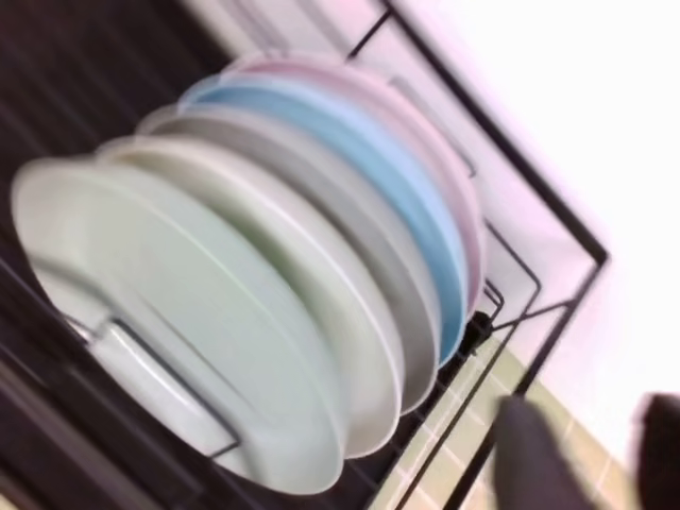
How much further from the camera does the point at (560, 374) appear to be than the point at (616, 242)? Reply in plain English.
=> By about 10.8 centimeters.
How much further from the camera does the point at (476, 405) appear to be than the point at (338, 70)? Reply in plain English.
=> By about 19.0 centimeters.
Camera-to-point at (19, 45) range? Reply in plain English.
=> It's 39.9 centimeters away.
